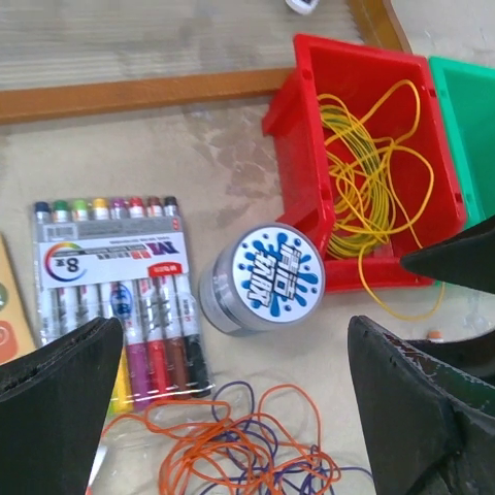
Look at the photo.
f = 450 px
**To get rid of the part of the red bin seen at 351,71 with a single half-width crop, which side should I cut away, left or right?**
right

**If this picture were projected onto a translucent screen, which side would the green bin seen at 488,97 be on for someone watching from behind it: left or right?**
left

